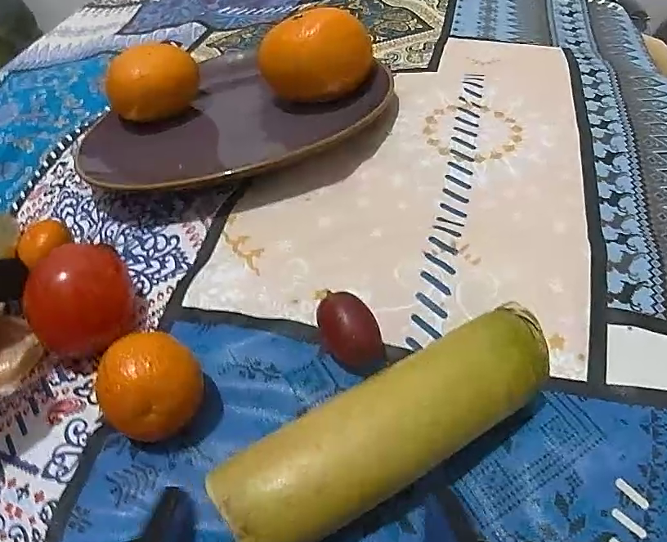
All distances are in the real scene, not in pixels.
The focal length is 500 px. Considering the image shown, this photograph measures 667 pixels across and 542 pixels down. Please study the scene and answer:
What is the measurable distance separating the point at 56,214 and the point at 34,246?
0.056m

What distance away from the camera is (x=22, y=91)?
418 millimetres

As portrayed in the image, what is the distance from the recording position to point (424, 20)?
0.388 m

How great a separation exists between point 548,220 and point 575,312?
0.170ft

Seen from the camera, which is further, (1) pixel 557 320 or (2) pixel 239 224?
(2) pixel 239 224

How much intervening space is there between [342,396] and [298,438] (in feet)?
0.059

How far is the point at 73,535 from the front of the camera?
0.135m

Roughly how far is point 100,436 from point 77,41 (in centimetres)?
53.2

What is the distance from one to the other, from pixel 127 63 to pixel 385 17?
0.215 metres

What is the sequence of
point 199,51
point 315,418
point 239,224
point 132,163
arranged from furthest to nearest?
1. point 199,51
2. point 132,163
3. point 239,224
4. point 315,418

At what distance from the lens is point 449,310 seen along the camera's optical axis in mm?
188

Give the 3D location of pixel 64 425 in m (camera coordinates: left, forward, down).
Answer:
(0.104, 0.169, 0.056)

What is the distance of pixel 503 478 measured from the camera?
143mm

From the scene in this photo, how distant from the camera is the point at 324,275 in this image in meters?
0.205

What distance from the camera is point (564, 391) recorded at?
0.518ft

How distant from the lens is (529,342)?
0.145 metres

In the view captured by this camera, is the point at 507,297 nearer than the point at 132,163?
Yes

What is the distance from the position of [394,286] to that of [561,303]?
0.218ft

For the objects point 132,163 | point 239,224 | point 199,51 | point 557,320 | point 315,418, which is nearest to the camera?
point 315,418

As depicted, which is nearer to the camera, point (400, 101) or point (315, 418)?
point (315, 418)

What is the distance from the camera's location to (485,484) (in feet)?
0.468

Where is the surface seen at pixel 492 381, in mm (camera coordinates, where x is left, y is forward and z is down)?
(-46, 137, 30)

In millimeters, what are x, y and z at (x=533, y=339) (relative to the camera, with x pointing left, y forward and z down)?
(-62, 146, 19)
